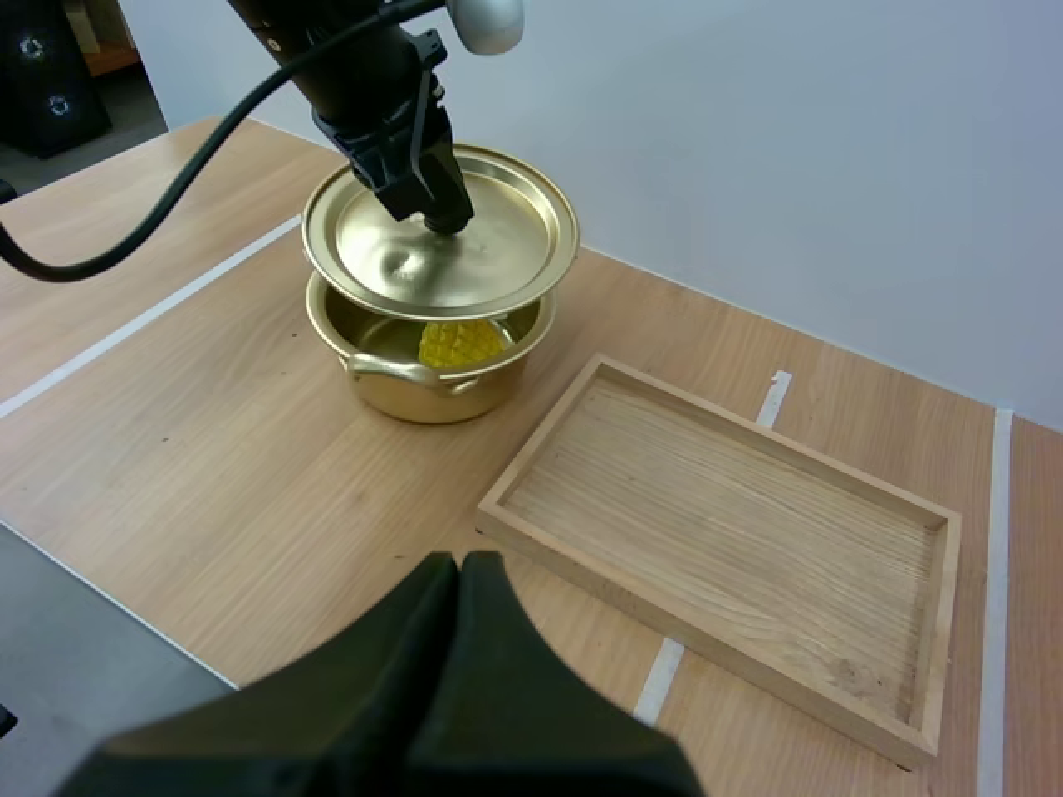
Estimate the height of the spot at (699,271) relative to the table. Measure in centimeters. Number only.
1.8
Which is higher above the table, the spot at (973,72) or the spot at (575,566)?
spot at (973,72)
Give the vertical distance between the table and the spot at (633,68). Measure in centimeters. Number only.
16.3
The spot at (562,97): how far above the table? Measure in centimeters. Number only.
12.7
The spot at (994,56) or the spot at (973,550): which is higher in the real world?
spot at (994,56)
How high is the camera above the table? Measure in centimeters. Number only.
34.5
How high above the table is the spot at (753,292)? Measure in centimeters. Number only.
1.8
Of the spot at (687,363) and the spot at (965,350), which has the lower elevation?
spot at (687,363)
